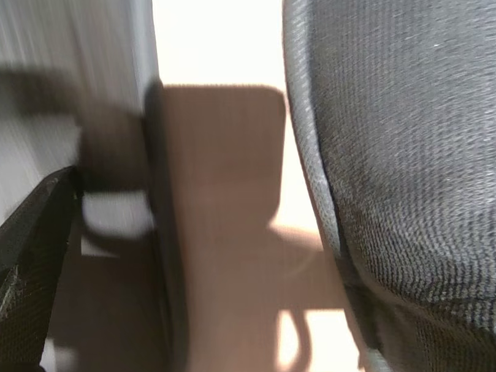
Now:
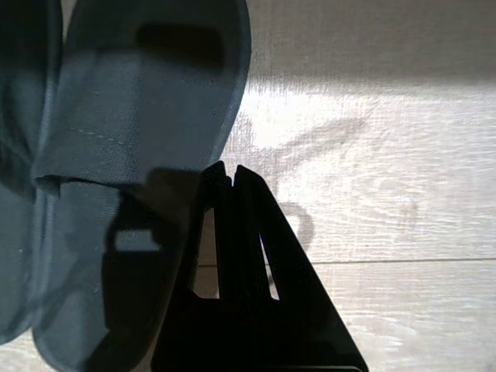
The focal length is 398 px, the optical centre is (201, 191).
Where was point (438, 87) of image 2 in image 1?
out of view
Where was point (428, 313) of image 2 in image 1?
out of view
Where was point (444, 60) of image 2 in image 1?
out of view
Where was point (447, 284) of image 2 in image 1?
out of view
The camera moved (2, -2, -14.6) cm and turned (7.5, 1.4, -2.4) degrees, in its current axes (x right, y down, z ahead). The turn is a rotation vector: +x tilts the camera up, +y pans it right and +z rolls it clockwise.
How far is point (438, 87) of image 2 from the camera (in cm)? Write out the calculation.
In image 1: out of view, so can't triangulate
Depth by eye: about 25.8 cm
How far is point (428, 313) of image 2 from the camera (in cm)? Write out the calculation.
In image 1: out of view, so can't triangulate
Depth by eye: about 28.9 cm
